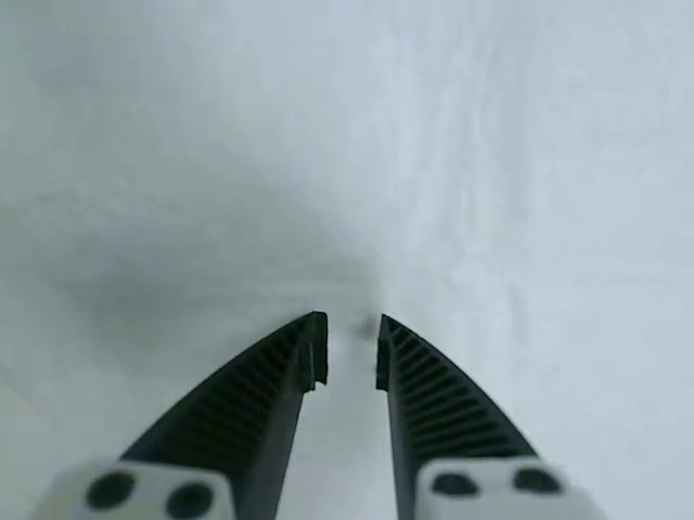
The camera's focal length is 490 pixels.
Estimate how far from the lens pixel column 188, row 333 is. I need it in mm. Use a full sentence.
The depth at pixel column 188, row 333 is 133 mm.
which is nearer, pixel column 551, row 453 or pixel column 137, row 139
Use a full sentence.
Between pixel column 551, row 453 and pixel column 137, row 139, the one more in the foreground is pixel column 137, row 139.
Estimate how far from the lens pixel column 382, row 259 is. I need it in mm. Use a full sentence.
The depth of pixel column 382, row 259 is 125 mm.
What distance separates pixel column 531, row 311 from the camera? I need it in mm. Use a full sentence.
The distance between the camera and pixel column 531, row 311 comes out to 128 mm.
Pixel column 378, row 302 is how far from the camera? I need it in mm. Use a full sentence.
The distance between the lens and pixel column 378, row 302 is 129 mm.
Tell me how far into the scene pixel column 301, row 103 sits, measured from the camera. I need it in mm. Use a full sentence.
Measured from the camera, pixel column 301, row 103 is 114 mm away.
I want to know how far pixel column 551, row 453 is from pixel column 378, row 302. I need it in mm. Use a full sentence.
A string stretched from pixel column 551, row 453 to pixel column 378, row 302 would measure 68 mm.
